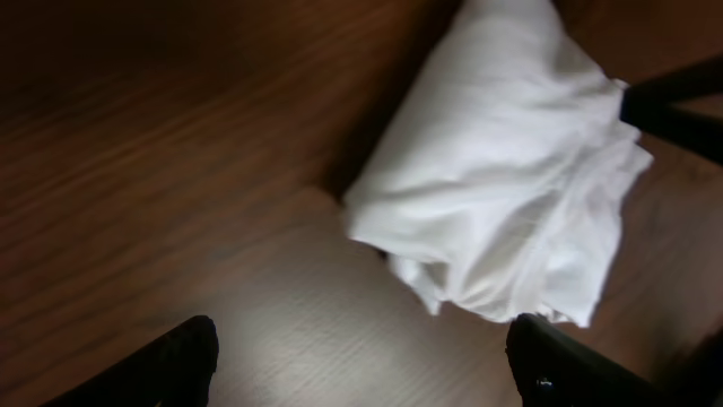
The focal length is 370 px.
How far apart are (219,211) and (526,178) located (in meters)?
0.186

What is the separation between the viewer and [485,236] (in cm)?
22.7

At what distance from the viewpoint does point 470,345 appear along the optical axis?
28.1cm

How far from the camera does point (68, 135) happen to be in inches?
6.90

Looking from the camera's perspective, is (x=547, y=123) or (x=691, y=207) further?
(x=691, y=207)

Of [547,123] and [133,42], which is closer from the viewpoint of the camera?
[133,42]

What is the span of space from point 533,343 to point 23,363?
0.229 meters

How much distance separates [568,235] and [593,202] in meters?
0.035

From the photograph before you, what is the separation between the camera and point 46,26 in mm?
169

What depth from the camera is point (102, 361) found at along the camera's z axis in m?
0.189

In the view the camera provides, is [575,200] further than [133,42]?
Yes

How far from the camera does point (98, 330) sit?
0.613ft

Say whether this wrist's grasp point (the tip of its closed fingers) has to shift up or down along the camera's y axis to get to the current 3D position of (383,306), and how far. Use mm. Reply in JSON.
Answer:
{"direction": "down", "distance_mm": 36}

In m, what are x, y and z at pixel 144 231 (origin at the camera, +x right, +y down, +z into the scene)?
(-0.116, 0.014, 0.191)

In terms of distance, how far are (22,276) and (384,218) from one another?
0.178m

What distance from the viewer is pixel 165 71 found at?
0.618 feet

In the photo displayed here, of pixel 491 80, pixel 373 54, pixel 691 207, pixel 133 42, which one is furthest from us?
pixel 691 207

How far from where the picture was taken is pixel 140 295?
0.633 feet

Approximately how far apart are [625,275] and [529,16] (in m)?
0.264

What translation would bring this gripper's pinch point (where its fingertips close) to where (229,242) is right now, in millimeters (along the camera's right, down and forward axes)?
(-75, -12, 112)

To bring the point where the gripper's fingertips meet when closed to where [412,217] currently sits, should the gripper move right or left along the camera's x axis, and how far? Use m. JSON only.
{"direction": "right", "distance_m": 0.028}

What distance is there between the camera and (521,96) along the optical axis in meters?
0.218

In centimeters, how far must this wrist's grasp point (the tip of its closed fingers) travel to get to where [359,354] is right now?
16.4

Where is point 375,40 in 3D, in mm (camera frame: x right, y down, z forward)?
(7, -103, 231)

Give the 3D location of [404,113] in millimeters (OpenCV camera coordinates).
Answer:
(24, -52, 213)

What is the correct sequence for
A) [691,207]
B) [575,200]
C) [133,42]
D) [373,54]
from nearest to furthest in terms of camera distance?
[133,42], [373,54], [575,200], [691,207]

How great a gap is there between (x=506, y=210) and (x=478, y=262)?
37 mm
